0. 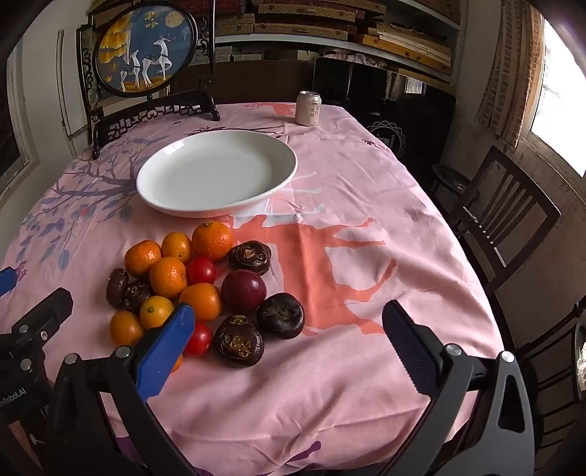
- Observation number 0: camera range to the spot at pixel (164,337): 7 cm
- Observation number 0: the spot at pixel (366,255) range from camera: 25 cm
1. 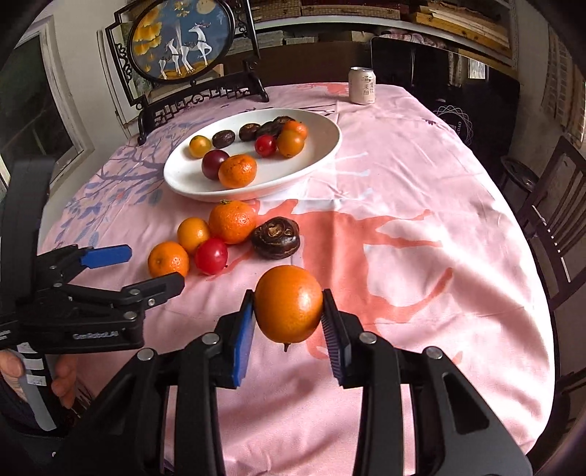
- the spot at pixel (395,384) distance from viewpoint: 5 cm
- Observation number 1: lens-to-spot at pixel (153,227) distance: 25 cm
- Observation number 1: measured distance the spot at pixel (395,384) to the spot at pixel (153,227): 29 cm
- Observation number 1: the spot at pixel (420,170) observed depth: 25 cm
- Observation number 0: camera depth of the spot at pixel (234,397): 14 cm
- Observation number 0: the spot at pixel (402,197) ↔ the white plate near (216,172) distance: 31 cm
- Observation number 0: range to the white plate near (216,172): 34 cm
